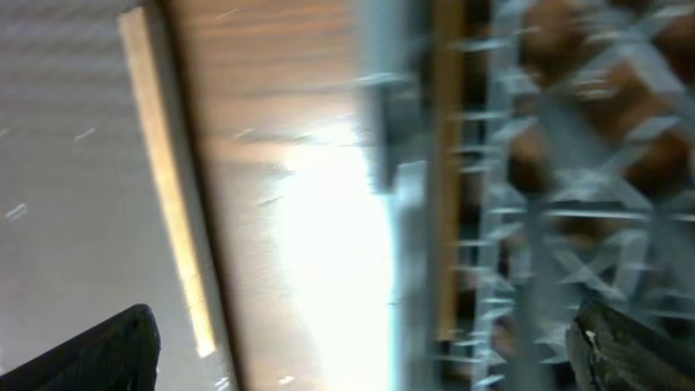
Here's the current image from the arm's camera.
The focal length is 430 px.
Q: What distance separates the blurred stick at pixel (447, 174) from the camera? Roughly is fine.
A: approx. 20 cm
Q: i need the depth for the spot at pixel (169, 41)
Roughly is fine.
A: approx. 22 cm
Q: distance camera the spot at pixel (156, 97)
Roughly is fine.
A: approx. 23 cm
Q: Depth estimate for the spot at pixel (251, 319), please. Roughly is fine.
A: approx. 31 cm
Q: From this vantage point, how far off is the spot at pixel (447, 143)? Roughly is fine.
A: approx. 19 cm
Q: Which lies at the greater depth: the spot at pixel (41, 190) or the spot at pixel (555, 9)?
A: the spot at pixel (41, 190)
Q: I need the actual distance from the spot at pixel (169, 41) to the spot at pixel (369, 207), not the on-screen one. Roughly is fine.
A: approx. 14 cm
